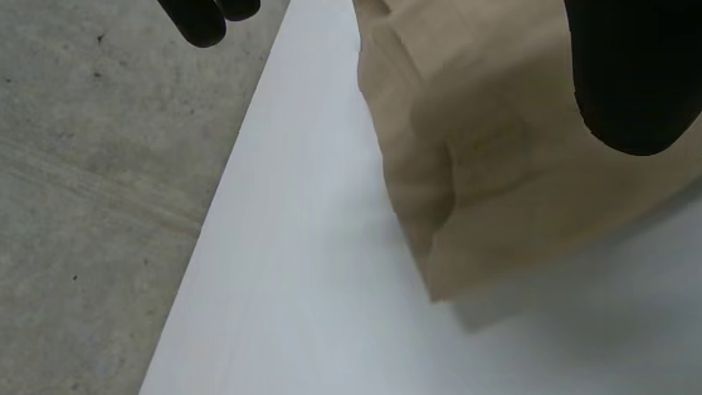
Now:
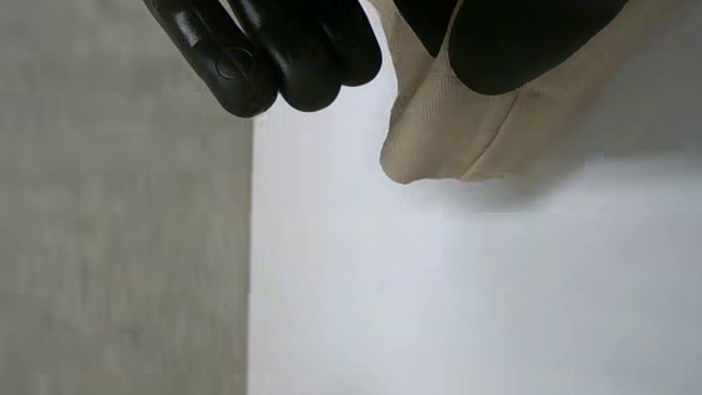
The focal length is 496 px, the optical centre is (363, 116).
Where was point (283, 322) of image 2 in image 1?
out of view
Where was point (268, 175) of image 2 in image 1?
[194, 296]
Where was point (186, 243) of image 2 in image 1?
[78, 348]
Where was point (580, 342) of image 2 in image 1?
out of view
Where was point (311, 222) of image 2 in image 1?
[222, 365]
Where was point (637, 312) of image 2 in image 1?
out of view
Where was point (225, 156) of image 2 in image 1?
[157, 262]
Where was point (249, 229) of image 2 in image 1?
[152, 350]
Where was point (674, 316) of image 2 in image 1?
out of view
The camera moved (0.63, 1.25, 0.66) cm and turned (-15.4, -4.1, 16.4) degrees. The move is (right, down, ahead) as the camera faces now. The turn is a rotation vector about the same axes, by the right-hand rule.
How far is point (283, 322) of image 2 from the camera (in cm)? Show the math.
Same point in image 1: out of view, so can't triangulate
Depth ~ 37.4 cm
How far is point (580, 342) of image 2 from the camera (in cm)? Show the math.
Same point in image 1: out of view, so can't triangulate
Depth ~ 15.1 cm
